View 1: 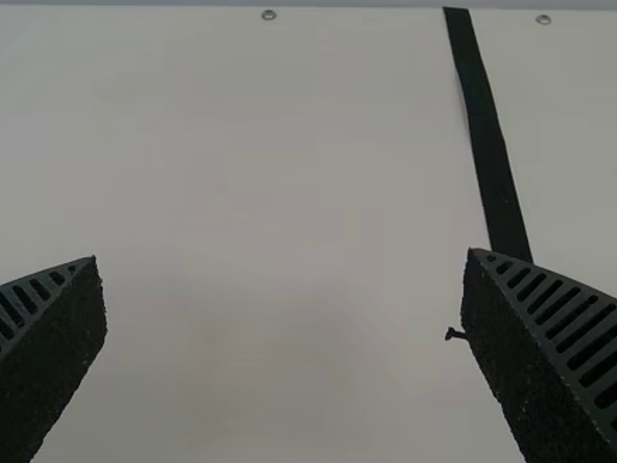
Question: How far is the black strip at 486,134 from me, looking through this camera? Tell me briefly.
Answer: I'd say 417 mm.

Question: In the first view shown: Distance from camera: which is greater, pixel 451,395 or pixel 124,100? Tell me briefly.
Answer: Pixel 124,100, it's more distant.

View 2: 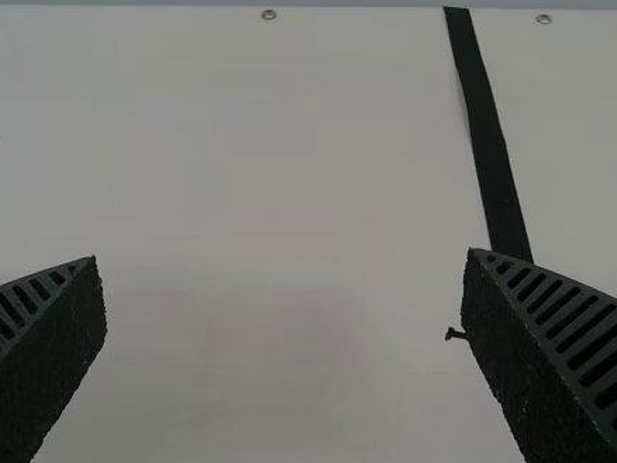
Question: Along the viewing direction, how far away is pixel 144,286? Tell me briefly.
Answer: Depth: 332 mm.

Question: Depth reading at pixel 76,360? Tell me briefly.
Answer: 108 mm, roughly.

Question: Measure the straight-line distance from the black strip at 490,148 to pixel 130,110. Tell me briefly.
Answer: Straight line: 278 mm.

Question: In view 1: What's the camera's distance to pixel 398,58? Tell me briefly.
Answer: It's about 485 mm away.

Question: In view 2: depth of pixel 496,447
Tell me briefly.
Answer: The camera is 263 mm from pixel 496,447.

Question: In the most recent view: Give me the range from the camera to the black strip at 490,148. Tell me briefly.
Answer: Approximately 407 mm.

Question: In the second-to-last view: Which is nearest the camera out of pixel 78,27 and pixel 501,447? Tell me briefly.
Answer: I'd say pixel 501,447.

